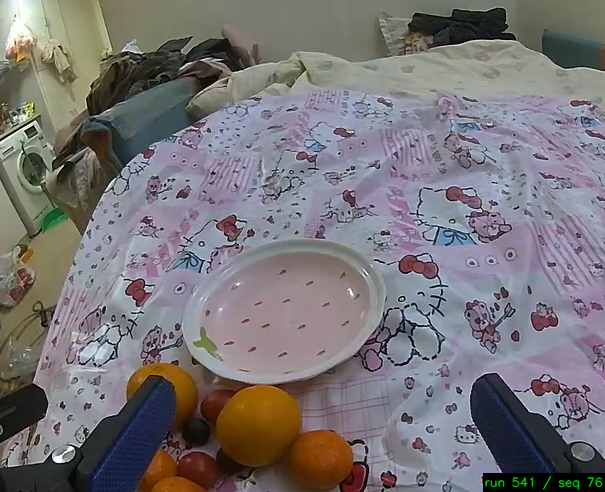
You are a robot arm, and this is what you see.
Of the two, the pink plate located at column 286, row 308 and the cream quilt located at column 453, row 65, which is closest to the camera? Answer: The pink plate is closer to the camera.
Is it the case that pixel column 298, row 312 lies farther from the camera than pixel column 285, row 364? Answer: yes
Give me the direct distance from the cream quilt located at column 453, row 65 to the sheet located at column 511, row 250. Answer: About 1.059 metres, straight-line.
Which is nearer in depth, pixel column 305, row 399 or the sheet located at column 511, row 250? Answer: Pixel column 305, row 399, I think.
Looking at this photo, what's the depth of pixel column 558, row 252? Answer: About 0.313 metres.
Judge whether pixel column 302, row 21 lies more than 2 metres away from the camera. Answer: no
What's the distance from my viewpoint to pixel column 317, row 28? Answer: It's 1.461 metres away.
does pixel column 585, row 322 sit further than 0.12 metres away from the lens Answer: yes
